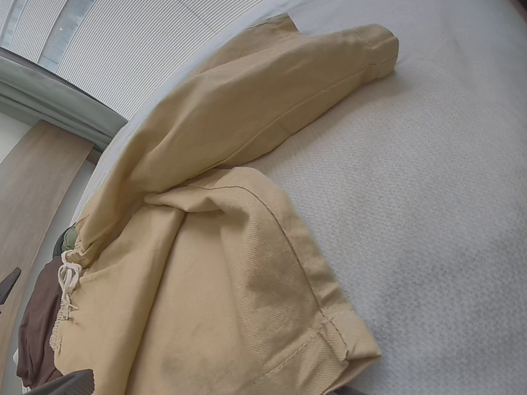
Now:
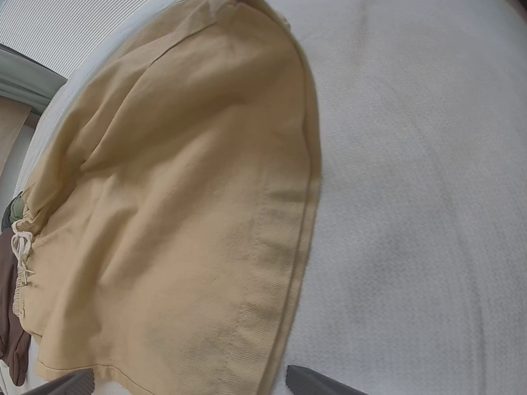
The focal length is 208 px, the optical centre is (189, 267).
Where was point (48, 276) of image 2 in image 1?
[91, 314]
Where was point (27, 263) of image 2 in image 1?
[72, 297]
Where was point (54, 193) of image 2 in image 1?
[109, 226]
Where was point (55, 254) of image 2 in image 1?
[103, 293]
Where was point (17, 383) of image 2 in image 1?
out of view
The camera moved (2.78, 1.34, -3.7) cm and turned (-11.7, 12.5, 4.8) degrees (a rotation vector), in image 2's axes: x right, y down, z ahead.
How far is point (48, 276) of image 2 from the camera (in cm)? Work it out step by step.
In image 1: (91, 314)
Lens distortion: too large to triangulate
Depth by eye ≈ 26.1 cm
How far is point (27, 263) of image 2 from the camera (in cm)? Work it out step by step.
In image 1: (72, 297)
Lens distortion: too large to triangulate
Depth by eye ≈ 30.4 cm
